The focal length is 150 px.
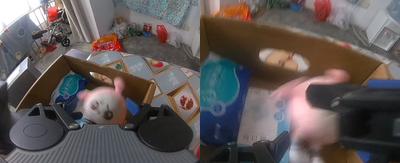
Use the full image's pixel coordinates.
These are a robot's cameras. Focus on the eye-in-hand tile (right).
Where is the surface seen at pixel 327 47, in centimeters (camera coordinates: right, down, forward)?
(3.7, -4.7, 20.3)

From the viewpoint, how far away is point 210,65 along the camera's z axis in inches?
8.09

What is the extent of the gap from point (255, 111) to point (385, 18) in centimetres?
153.2

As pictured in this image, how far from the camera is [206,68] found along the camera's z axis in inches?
7.83

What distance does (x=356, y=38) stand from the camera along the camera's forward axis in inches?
56.55

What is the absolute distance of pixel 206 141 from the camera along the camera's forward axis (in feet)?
0.483

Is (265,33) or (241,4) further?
(241,4)

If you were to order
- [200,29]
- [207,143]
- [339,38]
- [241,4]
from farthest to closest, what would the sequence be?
[339,38], [241,4], [200,29], [207,143]

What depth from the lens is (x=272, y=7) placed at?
1387 millimetres

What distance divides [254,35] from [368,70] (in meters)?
0.173

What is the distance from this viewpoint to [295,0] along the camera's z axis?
58.99 inches

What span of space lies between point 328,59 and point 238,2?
1385mm

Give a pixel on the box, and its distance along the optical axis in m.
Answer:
[238, 41], 0.208 m

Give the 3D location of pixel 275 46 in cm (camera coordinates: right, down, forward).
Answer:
(-3.5, -5.0, 21.2)

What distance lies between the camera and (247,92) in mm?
226

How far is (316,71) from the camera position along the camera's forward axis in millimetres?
234

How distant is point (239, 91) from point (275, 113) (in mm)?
61

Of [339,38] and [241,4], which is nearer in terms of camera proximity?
[241,4]

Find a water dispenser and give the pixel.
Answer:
(386, 30)
